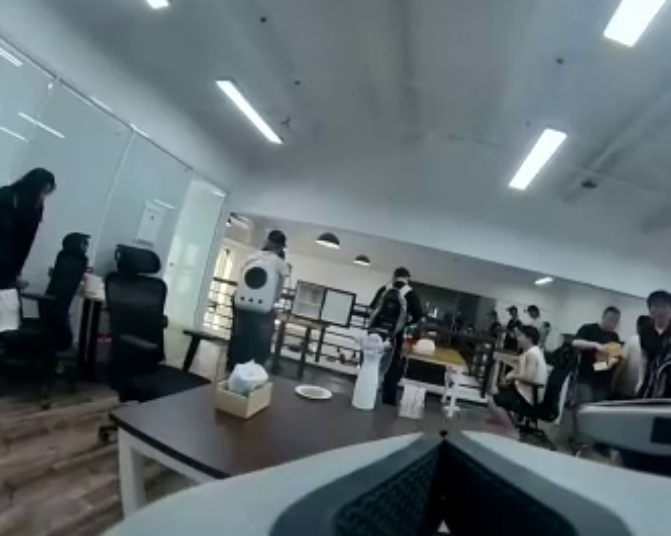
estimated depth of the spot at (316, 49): 3.298 m
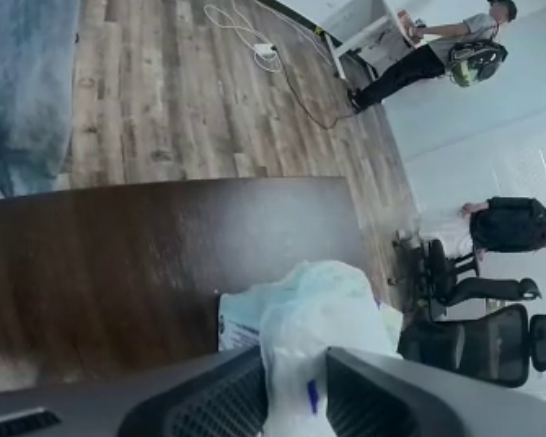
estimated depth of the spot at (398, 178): 2.594 m
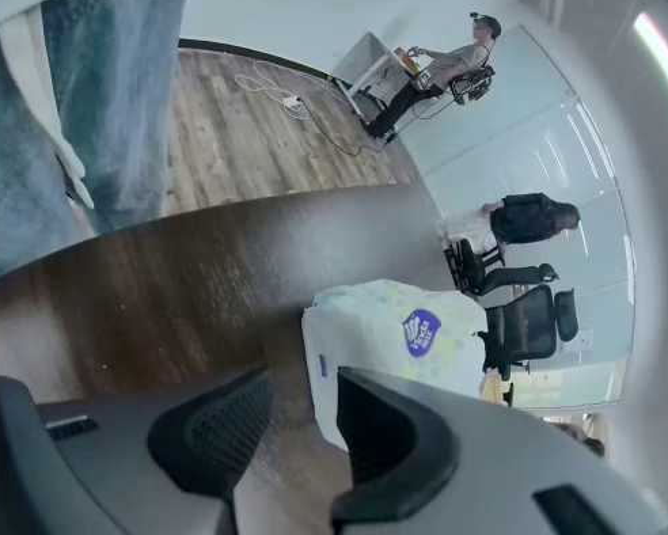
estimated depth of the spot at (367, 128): 2.055 m
